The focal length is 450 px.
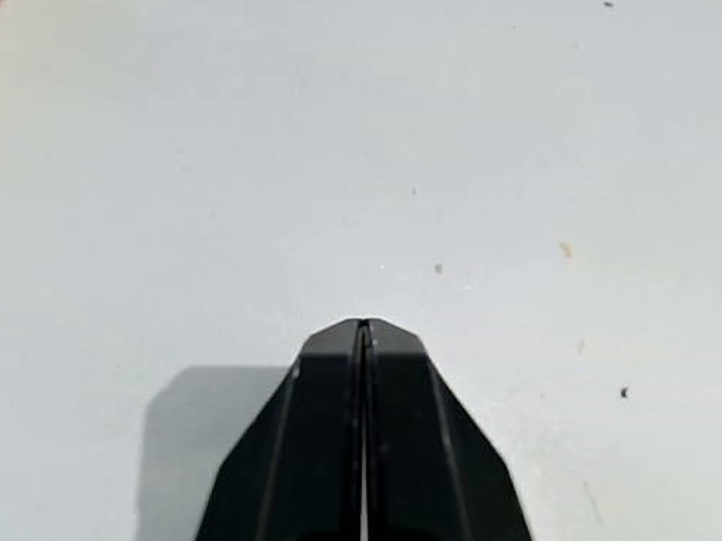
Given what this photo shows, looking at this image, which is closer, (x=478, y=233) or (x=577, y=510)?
(x=577, y=510)

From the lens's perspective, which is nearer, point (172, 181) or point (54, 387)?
point (54, 387)

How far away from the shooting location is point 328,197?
125mm

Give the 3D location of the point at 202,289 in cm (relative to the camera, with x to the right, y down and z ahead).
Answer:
(-3.9, 0.5, 11.1)

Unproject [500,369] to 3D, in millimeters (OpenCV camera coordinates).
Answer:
(34, 24, 108)

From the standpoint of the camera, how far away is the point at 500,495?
5.9cm

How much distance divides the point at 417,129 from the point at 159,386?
0.327ft

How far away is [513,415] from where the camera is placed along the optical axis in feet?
0.339

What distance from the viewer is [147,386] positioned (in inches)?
3.94

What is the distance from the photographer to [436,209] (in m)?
0.127

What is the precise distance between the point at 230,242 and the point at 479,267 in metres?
0.066

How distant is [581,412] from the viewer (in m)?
0.105

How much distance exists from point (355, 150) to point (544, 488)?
100 millimetres

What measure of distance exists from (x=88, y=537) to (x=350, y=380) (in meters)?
0.065

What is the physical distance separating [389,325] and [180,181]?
0.228 feet

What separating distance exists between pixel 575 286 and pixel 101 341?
0.391ft

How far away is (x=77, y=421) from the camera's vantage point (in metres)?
0.096

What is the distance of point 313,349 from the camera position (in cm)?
8.5

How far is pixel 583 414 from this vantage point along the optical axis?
0.105 meters

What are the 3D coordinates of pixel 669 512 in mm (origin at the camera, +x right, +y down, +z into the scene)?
(68, 53, 95)

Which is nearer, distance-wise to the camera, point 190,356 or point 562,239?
point 190,356
